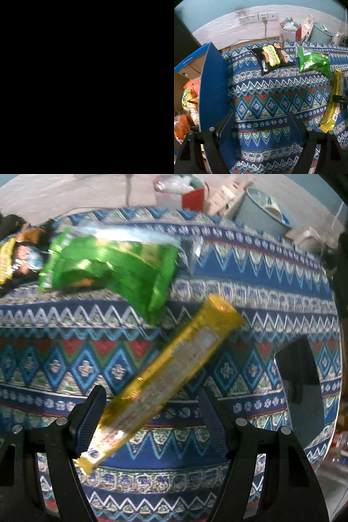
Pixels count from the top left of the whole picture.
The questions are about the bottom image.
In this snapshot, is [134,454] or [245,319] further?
[245,319]

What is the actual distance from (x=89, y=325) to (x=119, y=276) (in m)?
0.068

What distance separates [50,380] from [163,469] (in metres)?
0.151

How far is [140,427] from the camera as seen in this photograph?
0.385 feet

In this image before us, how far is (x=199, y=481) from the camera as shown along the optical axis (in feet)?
0.446

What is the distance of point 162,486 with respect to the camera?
0.419 ft

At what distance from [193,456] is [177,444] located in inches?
0.91

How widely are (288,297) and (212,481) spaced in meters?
0.253

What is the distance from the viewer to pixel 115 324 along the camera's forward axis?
6.20 inches

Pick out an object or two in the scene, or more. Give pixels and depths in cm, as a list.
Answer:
- long gold packet [170,372]: 12.8 cm

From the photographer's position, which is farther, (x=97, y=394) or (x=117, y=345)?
(x=117, y=345)

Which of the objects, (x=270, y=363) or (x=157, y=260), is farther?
(x=270, y=363)

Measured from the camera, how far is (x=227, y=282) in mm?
176

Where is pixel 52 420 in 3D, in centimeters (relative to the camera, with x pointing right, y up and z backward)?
(-12.7, -7.9, -12.9)

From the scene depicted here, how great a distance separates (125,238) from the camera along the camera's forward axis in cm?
13.2

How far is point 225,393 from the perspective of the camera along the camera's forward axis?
0.539ft

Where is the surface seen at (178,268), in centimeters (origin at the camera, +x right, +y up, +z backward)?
(0.7, 8.8, -16.9)

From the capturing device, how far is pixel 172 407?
0.509 feet
